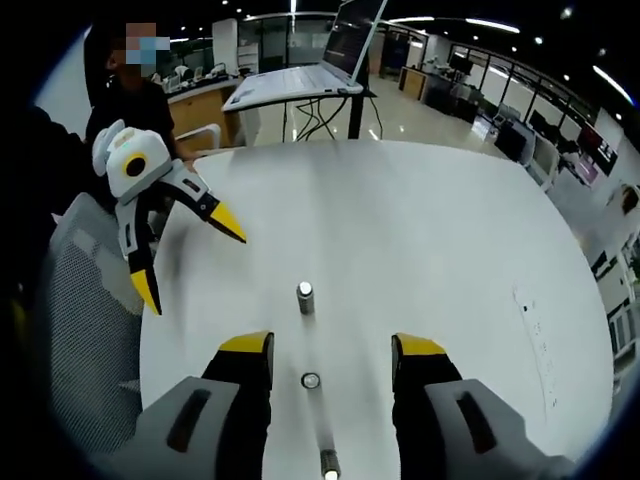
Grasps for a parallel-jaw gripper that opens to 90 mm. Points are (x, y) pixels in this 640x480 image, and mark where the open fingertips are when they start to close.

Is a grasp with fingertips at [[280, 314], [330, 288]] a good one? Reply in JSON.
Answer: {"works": true}

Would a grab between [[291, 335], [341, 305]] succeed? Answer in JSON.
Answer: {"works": false, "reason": "misses"}

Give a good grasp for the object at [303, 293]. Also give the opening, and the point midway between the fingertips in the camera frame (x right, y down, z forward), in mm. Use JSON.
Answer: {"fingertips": [[287, 312], [322, 289]], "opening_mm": 44, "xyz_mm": [-22, 58, 209]}

